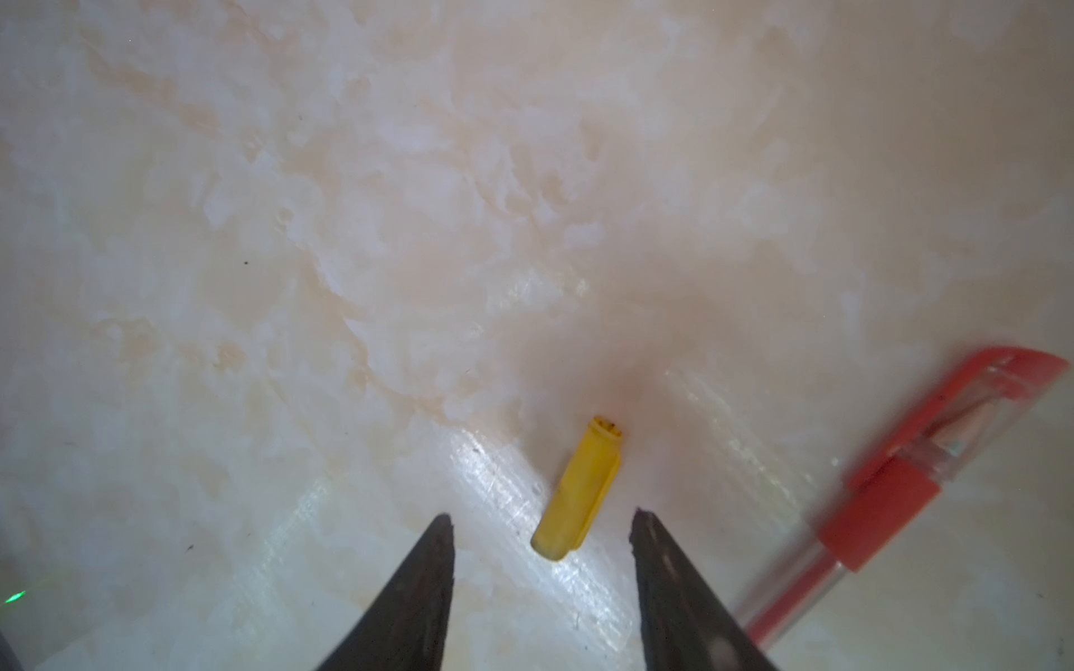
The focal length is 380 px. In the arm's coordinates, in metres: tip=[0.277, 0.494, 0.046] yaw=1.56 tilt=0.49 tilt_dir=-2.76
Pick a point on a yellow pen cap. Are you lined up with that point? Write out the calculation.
Yellow pen cap: at (582, 493)
Going straight down, the gripper lands at: (556, 495)
Error right in the image ≈ 0.008 m
Error up in the image ≈ 0.002 m
Image right, in the arm's axes = (cos(yaw), sin(yaw)) = (cos(1.56), sin(1.56)) = (0.011, 1.000)
Image up, in the arm's axes = (-sin(yaw), cos(yaw)) = (-1.000, 0.011)
Move = error right * image right + error up * image up = 0.008 * (0.011, 1.000) + 0.002 * (-1.000, 0.011) = (-0.002, 0.008) m
Target = tip + move = (0.277, 0.494) + (-0.002, 0.008) = (0.275, 0.502) m
Distance to move = sqrt((-0.002)^2 + 0.008^2) = 0.008 m
Lined up (within 0.02 m)? 0.008 < 0.02, so yes
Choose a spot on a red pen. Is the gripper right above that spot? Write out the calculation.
Red pen: at (900, 499)
Going straight down, the gripper lands at: (556, 495)
Error right in the image ≈ 0.093 m
Error up in the image ≈ 0.007 m
Image right, in the arm's axes = (cos(yaw), sin(yaw)) = (cos(1.56), sin(1.56)) = (0.011, 1.000)
Image up, in the arm's axes = (-sin(yaw), cos(yaw)) = (-1.000, 0.011)
Move = error right * image right + error up * image up = 0.093 * (0.011, 1.000) + 0.007 * (-1.000, 0.011) = (-0.006, 0.093) m
Target = tip + move = (0.277, 0.494) + (-0.006, 0.093) = (0.271, 0.587) m
Distance to move = sqrt((-0.006)^2 + 0.093^2) = 0.093 m
Lined up (within 0.02 m)? 0.093 >= 0.02, so no
